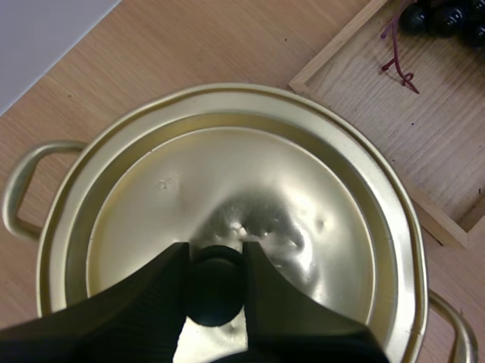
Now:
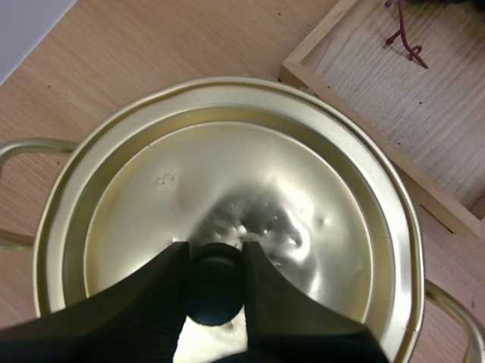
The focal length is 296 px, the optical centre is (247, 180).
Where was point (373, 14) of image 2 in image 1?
[370, 44]
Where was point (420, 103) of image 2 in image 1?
[412, 124]
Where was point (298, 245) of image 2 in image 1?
[298, 247]
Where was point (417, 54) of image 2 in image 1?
[410, 81]
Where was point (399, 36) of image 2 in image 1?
[393, 64]
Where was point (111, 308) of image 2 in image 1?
on the gripper
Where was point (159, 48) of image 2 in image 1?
[174, 66]
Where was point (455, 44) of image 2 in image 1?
[443, 73]
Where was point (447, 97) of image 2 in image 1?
[436, 119]
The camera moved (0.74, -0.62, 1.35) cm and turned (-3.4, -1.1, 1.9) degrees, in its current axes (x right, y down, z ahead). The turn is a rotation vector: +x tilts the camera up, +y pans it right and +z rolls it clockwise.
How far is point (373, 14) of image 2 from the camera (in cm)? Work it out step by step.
In image 1: (370, 44)
Lens distortion: small
With the camera's turn undone = (370, 44) rotated by (3.4, 1.1, -1.9) degrees = (376, 17)
Parallax in x = 376 - 373 = 3 px, too small to triangulate
Estimated depth: about 19.5 cm
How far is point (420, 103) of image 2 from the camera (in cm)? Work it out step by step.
In image 1: (412, 124)
Lens distortion: small
With the camera's turn undone = (412, 124) rotated by (3.4, 1.1, -1.9) degrees = (420, 99)
Parallax in y = 99 - 103 = -4 px, too small to triangulate
Estimated depth: about 19.4 cm
